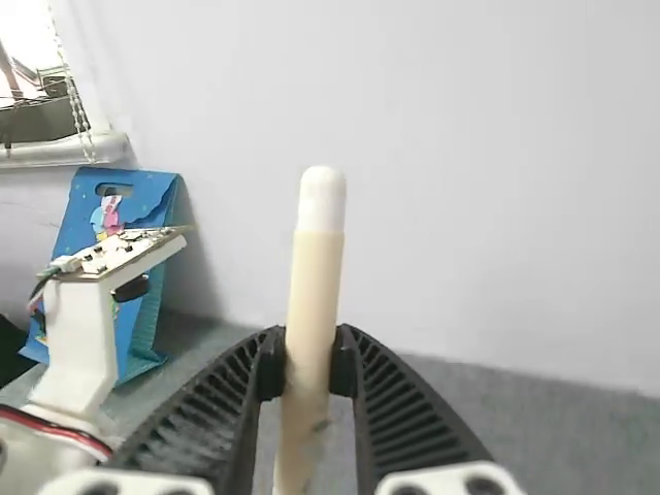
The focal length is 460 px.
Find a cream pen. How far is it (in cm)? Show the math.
Location: (315, 259)
Opposite edges: (286, 329), (335, 333)
Size in pixels = √((335 - 286)² + (333 - 329)²) = 49 px
Real size ≈ 1.3 cm
Depth = focal length · real size / size in pixels = 460 · 1.3 / 49 = 12.2 cm
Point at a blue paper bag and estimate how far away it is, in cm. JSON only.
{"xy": [143, 321], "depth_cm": 56.0}
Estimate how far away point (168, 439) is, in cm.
8.2
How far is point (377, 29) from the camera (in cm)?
41.2
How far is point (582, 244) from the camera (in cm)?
41.5
